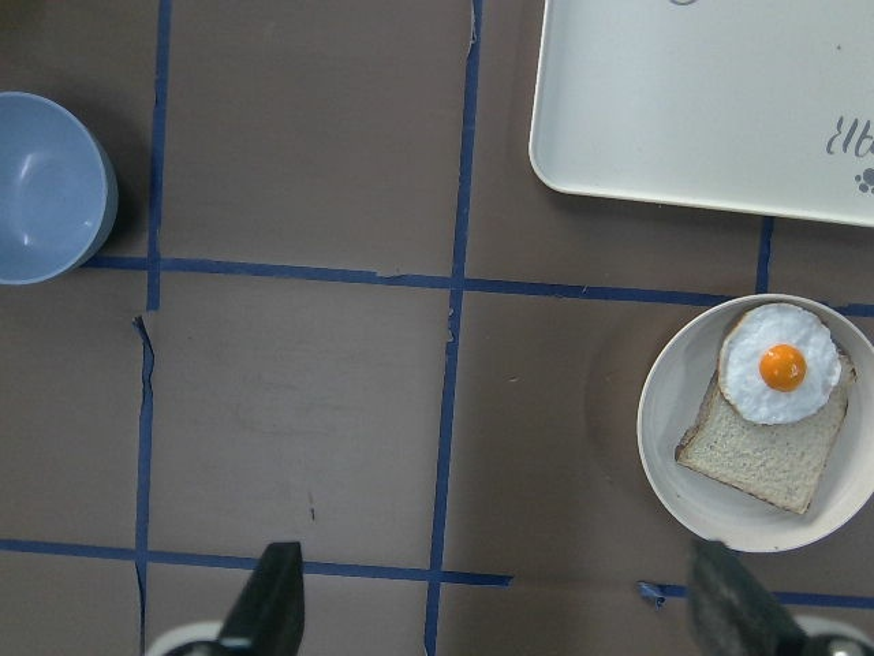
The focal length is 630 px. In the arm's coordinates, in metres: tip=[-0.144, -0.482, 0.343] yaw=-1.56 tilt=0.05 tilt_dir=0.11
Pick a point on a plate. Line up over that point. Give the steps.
Plate: pixel (712, 509)
Where the gripper would land: (458, 377)
Offset right in the image: about 0.200 m
Offset up in the image: about -0.106 m
Image right, in the arm's axes = (cos(yaw), sin(yaw)) = (cos(-1.56), sin(-1.56)) = (0.011, -1.000)
Image up, in the arm's axes = (-sin(yaw), cos(yaw)) = (1.000, 0.011)
Move = offset right * image right + offset up * image up = 0.200 * (0.011, -1.000) + (-0.106) * (1.000, 0.011) = (-0.104, -0.201) m
Target = tip + move = (-0.144, -0.482) + (-0.104, -0.201) = (-0.248, -0.683) m
Length of the move = sqrt((-0.104)^2 + (-0.201)^2) = 0.226 m
Already lined up (within 0.02 m)? 0.226 >= 0.02, so no
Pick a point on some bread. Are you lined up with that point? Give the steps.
Bread: pixel (774, 463)
Where the gripper would land: (458, 377)
Offset right in the image: about 0.244 m
Offset up in the image: about -0.068 m
Image right, in the arm's axes = (cos(yaw), sin(yaw)) = (cos(-1.56), sin(-1.56)) = (0.011, -1.000)
Image up, in the arm's axes = (-sin(yaw), cos(yaw)) = (1.000, 0.011)
Move = offset right * image right + offset up * image up = 0.244 * (0.011, -1.000) + (-0.068) * (1.000, 0.011) = (-0.065, -0.245) m
Target = tip + move = (-0.144, -0.482) + (-0.065, -0.245) = (-0.209, -0.727) m
Length of the move = sqrt((-0.065)^2 + (-0.245)^2) = 0.253 m
Lined up (within 0.02 m)? 0.253 >= 0.02, so no
